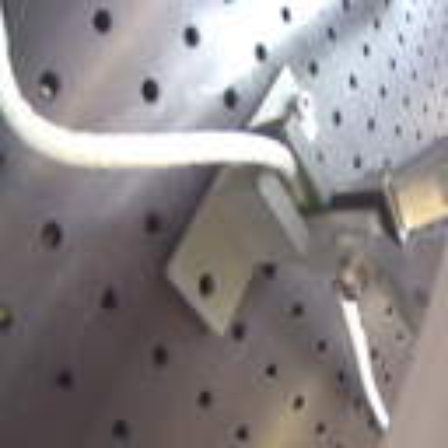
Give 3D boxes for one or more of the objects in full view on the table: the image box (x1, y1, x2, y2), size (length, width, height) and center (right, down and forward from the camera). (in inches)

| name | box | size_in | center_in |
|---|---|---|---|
| gray metal bracket | [164, 66, 332, 336] | [3.4, 1.2, 1.2] | [0.7, -0.4, 5.4] |

